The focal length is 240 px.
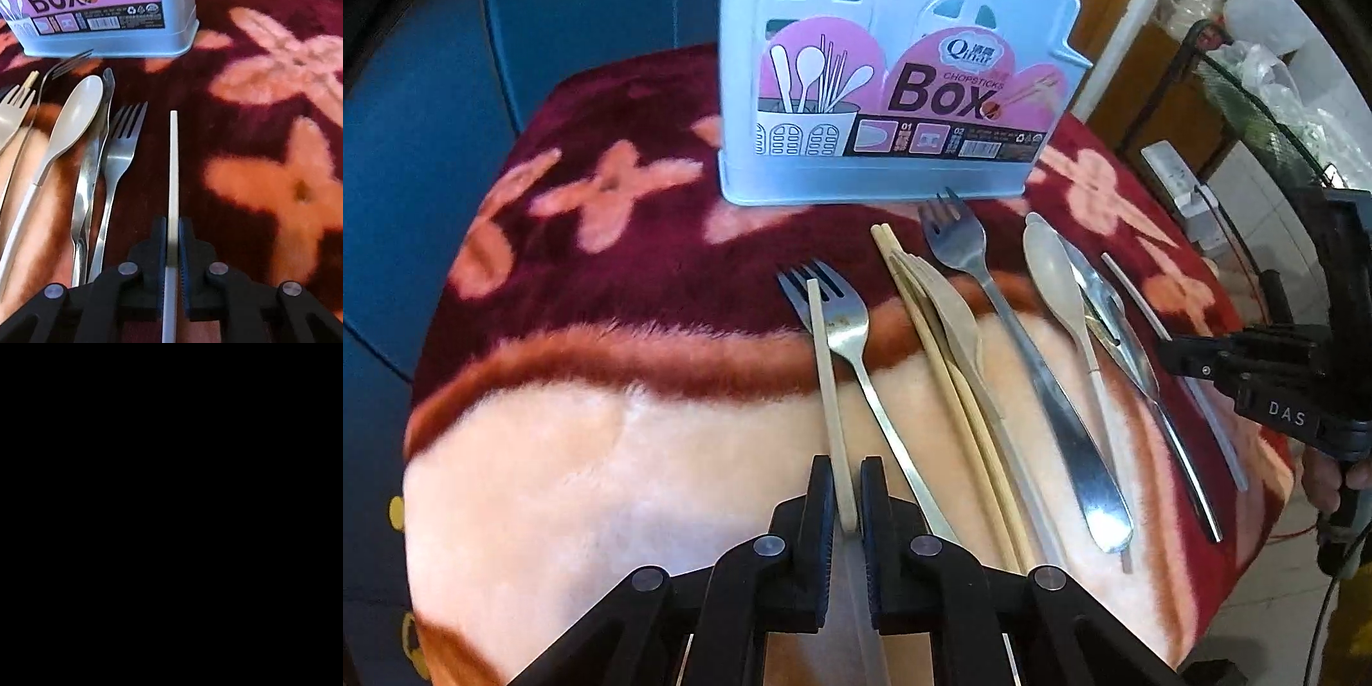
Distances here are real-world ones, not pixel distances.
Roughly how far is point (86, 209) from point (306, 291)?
0.109 metres

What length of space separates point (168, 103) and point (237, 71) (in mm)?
60

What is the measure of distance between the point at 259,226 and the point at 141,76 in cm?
13.0

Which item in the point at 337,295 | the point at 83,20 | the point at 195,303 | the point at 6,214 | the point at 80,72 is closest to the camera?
the point at 195,303

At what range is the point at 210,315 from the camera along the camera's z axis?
6.7 centimetres

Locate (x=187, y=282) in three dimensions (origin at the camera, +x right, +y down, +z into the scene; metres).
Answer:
(0.006, 0.038, 0.076)

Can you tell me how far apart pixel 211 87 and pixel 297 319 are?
145 mm

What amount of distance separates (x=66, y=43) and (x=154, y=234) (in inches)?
7.18

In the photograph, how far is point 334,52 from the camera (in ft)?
0.543

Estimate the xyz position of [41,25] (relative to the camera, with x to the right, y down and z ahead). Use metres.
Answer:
(-0.114, -0.127, 0.160)

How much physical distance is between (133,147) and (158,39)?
3.64 inches

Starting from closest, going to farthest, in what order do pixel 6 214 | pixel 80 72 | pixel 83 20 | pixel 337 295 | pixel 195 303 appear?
pixel 195 303 → pixel 337 295 → pixel 6 214 → pixel 83 20 → pixel 80 72

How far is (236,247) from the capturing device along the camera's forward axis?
4.43 inches

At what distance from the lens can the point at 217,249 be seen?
0.372 feet

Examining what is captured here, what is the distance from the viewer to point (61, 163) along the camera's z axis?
0.459 ft

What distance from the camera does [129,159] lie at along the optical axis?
0.132 metres

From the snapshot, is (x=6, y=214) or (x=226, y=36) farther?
(x=226, y=36)

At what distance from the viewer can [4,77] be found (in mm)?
192

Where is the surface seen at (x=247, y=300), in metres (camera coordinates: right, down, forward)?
(0.023, 0.039, 0.062)

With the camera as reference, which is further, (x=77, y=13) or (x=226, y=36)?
(x=226, y=36)

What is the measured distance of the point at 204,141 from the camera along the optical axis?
0.136m

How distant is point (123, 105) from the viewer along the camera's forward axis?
15.4cm

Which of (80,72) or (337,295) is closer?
(337,295)
